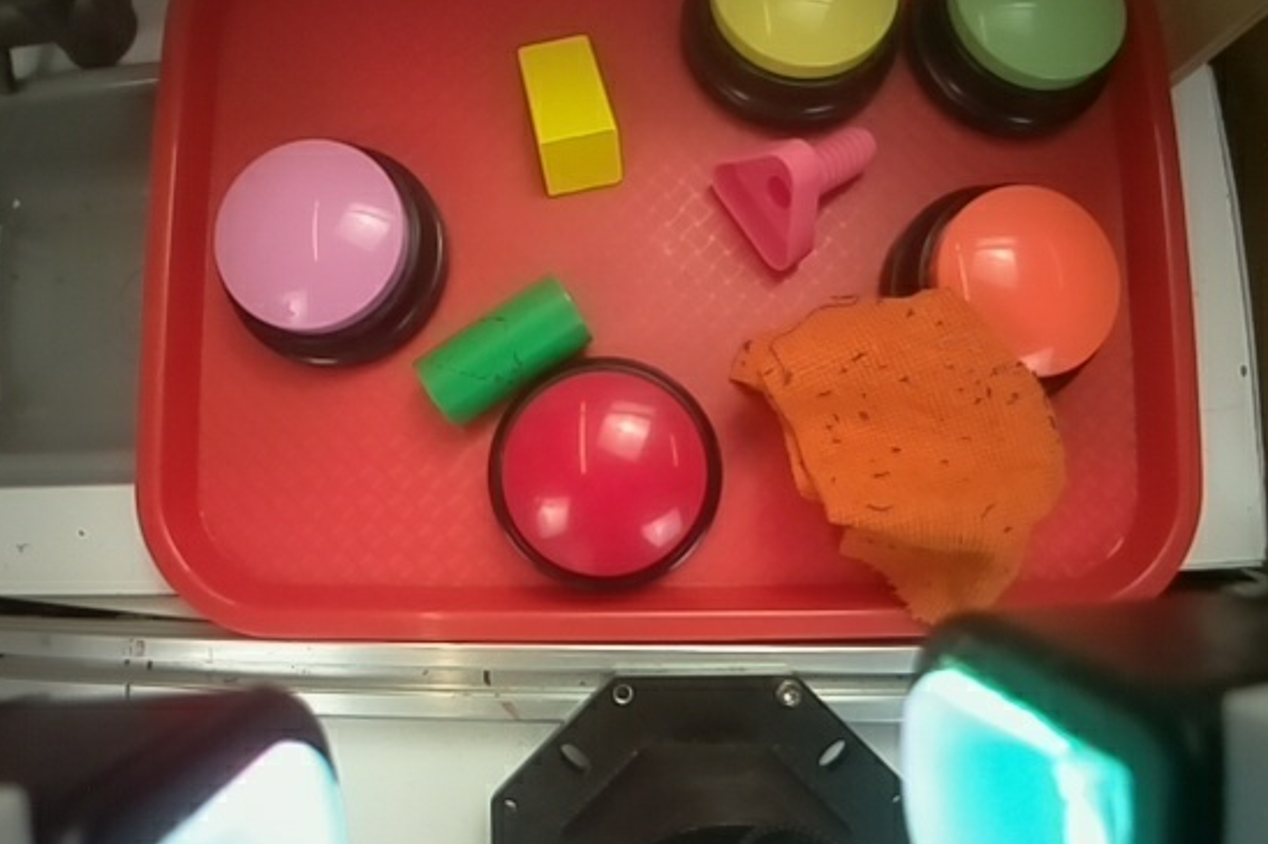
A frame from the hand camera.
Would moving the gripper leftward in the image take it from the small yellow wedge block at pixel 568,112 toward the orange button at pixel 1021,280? No.
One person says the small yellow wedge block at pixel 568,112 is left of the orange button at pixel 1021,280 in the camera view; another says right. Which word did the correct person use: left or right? Left.
